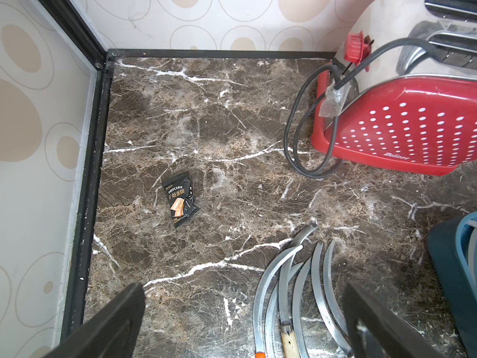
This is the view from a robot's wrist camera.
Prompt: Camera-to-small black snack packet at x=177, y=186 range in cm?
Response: 35.0 centimeters.

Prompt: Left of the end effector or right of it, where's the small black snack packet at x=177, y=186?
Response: Left.

